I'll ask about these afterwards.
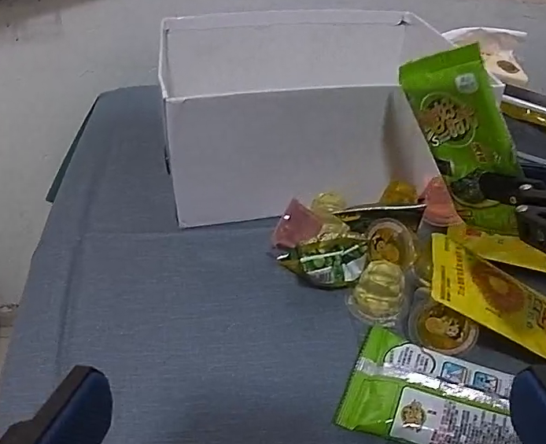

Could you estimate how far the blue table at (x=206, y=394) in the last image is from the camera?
288 mm
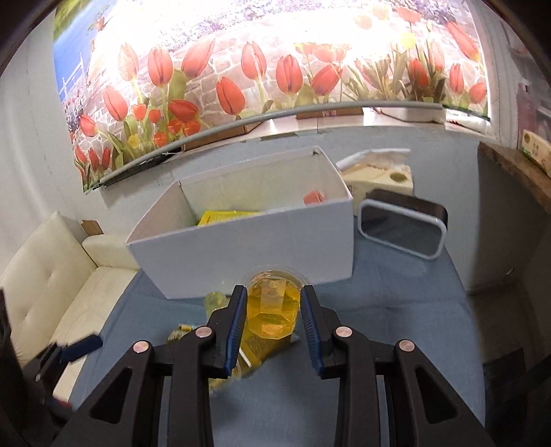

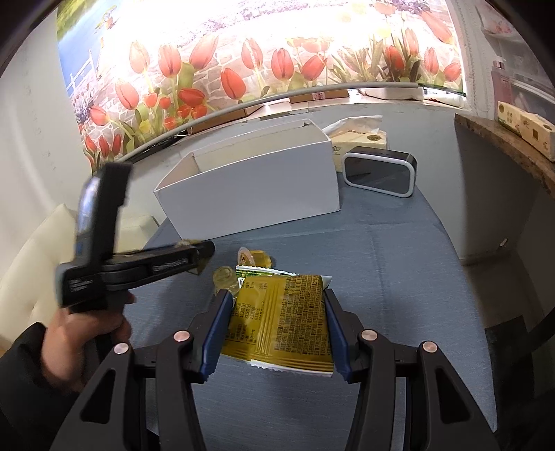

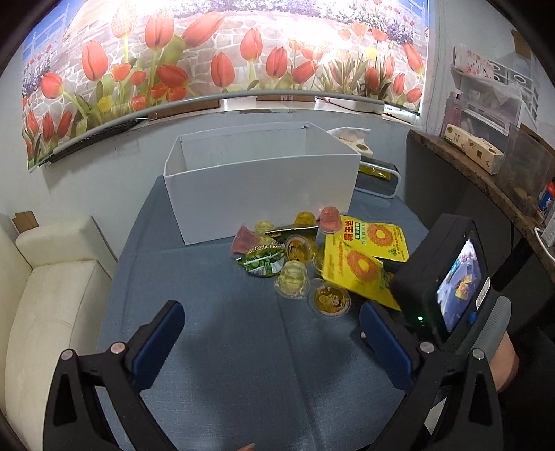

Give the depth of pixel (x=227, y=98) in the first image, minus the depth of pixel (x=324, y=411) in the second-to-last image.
194 mm
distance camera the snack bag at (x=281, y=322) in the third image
98 mm
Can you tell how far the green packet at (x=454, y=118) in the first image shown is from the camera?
266 mm
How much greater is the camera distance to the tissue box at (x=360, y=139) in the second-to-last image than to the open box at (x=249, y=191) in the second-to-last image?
55 mm
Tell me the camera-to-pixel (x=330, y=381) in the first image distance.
296 mm
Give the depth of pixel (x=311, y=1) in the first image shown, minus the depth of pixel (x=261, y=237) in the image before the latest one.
306 mm
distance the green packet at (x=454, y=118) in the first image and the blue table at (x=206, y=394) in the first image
226 mm
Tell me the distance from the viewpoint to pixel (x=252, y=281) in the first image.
361 mm
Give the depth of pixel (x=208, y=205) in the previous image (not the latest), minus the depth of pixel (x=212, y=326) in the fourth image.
100 mm
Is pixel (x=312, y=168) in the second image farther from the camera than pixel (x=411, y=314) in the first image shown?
yes
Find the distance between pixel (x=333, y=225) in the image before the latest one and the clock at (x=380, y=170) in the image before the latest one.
134 mm
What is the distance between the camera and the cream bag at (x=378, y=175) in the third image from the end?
301 mm
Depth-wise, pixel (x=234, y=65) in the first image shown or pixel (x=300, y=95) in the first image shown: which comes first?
pixel (x=300, y=95) in the first image shown
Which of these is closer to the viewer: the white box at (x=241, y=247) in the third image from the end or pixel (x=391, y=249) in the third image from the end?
the white box at (x=241, y=247) in the third image from the end
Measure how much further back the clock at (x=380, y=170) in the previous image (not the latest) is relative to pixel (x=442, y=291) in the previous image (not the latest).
138 mm
